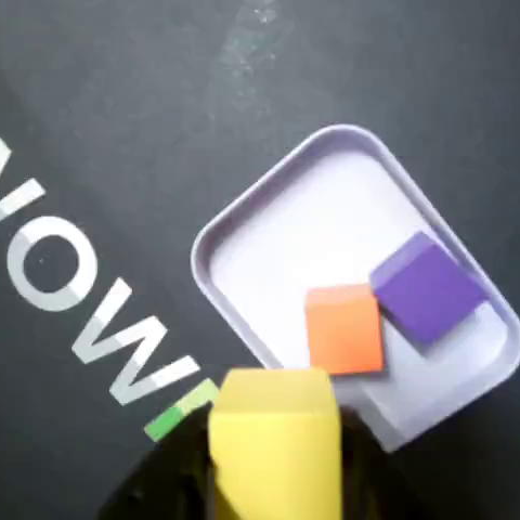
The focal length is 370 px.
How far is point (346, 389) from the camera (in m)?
0.16
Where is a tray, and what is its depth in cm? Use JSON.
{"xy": [328, 213], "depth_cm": 14.9}
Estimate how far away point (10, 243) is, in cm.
16.8
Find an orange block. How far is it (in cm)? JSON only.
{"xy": [342, 314], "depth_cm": 13.2}
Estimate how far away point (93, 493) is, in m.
0.18
